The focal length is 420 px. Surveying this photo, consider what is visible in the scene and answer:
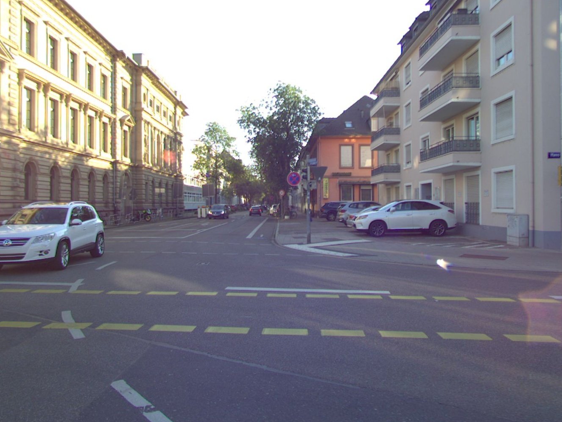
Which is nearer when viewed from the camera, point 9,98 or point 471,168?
point 471,168

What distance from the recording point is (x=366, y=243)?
16763mm

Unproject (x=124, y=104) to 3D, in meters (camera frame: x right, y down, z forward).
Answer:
(-16.84, -11.11, 44.38)

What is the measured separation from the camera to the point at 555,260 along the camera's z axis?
39.0 feet

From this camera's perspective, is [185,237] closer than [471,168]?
No

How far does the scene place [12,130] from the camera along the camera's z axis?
25113 mm

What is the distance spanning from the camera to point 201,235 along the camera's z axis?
2235cm

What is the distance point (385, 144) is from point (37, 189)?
24722 mm

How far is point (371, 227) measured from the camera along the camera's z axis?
19.6 meters

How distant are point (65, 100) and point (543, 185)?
106 feet

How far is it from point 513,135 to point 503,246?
4.20 m

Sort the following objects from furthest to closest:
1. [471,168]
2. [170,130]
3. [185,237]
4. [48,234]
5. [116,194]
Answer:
1. [170,130]
2. [116,194]
3. [185,237]
4. [471,168]
5. [48,234]

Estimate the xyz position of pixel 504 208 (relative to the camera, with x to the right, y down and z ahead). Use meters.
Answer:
(8.45, -0.11, 16.40)

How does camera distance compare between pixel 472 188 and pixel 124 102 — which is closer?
pixel 472 188

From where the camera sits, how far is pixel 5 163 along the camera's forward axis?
24.4 m

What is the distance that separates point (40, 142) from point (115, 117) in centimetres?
1344

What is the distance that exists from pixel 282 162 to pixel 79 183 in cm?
2127

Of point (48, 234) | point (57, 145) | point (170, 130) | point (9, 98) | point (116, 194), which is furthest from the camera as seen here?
point (170, 130)

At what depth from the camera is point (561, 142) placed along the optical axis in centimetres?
1389

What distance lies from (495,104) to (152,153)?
42.7m

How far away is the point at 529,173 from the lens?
14795 mm

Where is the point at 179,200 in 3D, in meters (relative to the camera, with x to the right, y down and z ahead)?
(-15.46, -1.55, 63.80)

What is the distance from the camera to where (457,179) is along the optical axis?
20.7 metres
